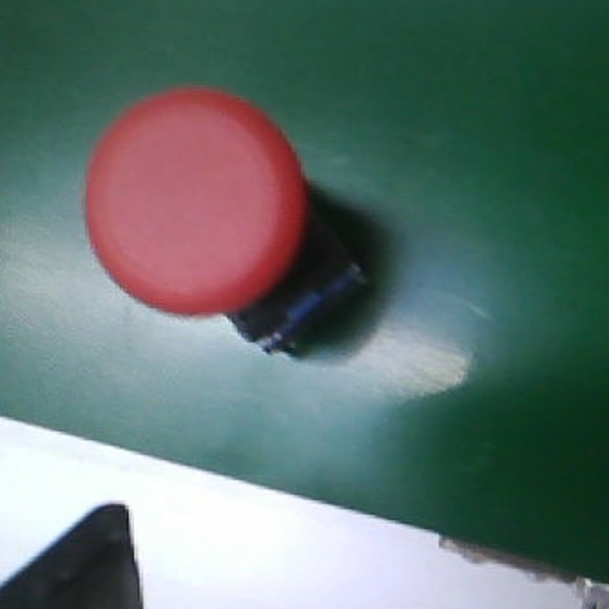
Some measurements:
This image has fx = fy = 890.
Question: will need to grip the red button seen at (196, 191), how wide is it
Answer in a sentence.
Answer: To grasp the red button seen at (196, 191), the gripper must open about 4 cm.

